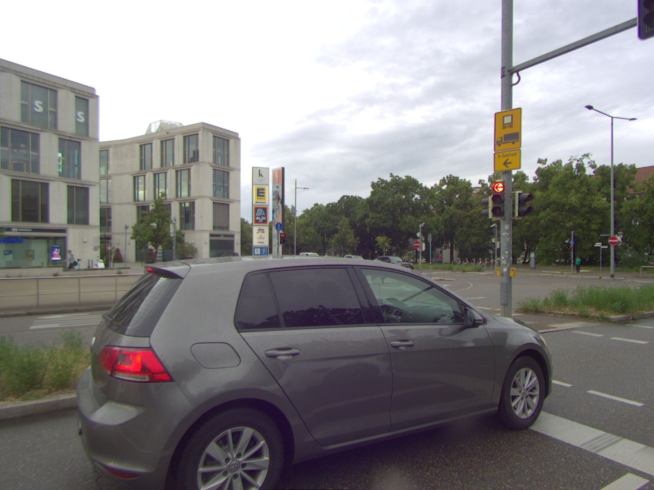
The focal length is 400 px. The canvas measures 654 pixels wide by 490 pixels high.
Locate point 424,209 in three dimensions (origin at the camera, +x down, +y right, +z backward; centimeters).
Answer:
(-516, 1479, -6192)

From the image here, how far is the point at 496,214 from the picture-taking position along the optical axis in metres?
66.5

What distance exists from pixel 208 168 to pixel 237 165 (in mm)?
4724

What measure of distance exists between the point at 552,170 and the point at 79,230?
60643 millimetres

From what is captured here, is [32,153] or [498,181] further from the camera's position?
[498,181]

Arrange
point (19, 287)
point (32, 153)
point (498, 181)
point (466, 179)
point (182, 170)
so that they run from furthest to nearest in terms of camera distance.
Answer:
point (466, 179)
point (498, 181)
point (182, 170)
point (32, 153)
point (19, 287)

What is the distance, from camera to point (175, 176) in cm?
5016

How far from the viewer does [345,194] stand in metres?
74.0

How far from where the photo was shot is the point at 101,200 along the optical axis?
5554cm

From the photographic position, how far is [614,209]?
51884 mm

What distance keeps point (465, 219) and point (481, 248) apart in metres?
5.37

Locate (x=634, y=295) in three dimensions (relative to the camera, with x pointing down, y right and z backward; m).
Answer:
(1.38, 8.62, -11.67)

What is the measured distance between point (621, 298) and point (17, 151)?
1968 inches

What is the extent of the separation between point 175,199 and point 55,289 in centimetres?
3500

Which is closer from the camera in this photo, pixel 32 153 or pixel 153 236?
pixel 153 236

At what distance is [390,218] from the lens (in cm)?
6320

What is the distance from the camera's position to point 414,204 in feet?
203

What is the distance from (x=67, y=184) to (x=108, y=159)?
21.8 meters

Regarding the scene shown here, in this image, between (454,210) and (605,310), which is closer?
(605,310)

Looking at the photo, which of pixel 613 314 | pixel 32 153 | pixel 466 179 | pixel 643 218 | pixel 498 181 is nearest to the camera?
pixel 613 314

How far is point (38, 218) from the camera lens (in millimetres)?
33396

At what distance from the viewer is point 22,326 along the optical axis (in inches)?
344

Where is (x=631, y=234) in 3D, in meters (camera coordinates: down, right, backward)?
(-1.14, 36.70, -50.27)
